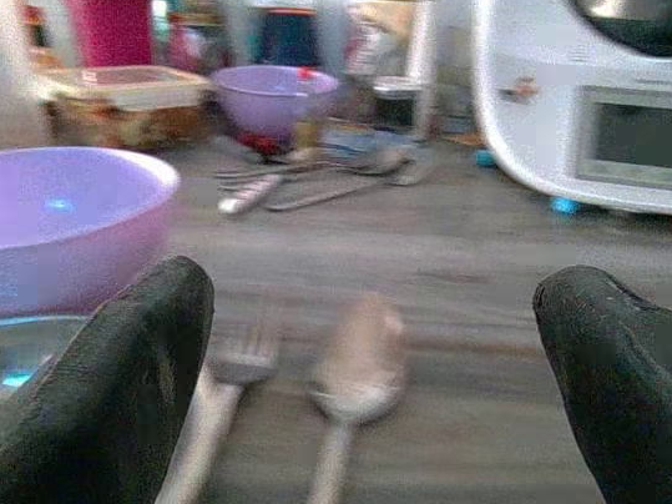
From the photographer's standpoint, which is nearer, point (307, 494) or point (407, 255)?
point (307, 494)

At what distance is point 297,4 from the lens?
0.63m

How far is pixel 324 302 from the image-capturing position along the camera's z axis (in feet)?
0.89

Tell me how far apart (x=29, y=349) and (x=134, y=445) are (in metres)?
0.17

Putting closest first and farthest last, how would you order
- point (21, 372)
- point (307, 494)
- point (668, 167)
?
point (307, 494), point (21, 372), point (668, 167)

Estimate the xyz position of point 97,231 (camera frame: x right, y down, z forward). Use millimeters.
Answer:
(-96, -8, 200)

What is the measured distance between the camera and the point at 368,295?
282mm

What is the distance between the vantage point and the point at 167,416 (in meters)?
0.08

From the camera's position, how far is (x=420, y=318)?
0.858 feet

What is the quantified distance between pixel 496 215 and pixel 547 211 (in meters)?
0.05

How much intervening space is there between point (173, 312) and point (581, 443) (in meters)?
0.07

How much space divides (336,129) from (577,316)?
0.51 metres

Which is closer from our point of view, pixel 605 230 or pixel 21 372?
pixel 21 372

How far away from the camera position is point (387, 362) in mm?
225

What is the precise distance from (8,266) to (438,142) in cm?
48.5

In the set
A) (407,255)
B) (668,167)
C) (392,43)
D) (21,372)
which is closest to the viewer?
(21,372)

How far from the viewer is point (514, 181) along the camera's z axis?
1.588ft

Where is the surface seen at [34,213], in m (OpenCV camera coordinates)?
(-0.172, -0.022, 0.281)

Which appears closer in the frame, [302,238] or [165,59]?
[302,238]

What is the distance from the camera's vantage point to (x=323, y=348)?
0.768ft

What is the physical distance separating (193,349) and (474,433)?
0.463 ft

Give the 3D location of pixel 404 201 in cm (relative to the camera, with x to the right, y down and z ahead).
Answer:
(5.7, -4.2, 42.0)

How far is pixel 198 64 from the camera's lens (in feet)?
2.14
